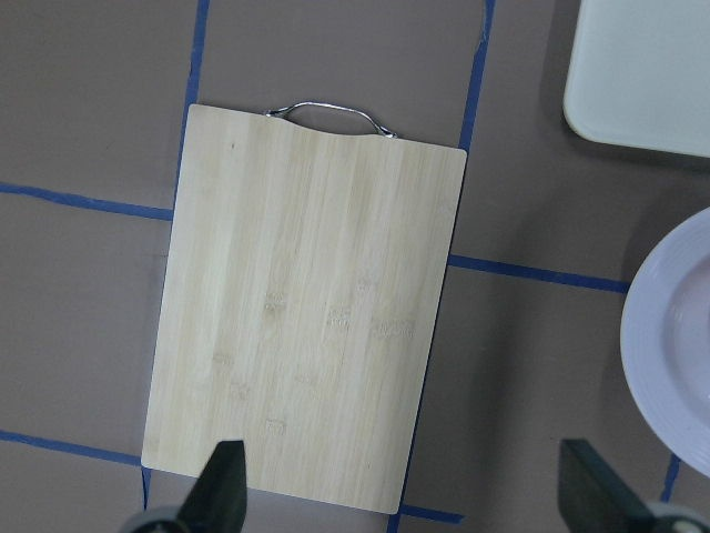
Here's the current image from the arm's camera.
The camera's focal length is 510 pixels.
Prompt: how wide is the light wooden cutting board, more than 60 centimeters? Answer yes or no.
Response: No

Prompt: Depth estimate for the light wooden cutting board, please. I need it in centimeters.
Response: 45.4

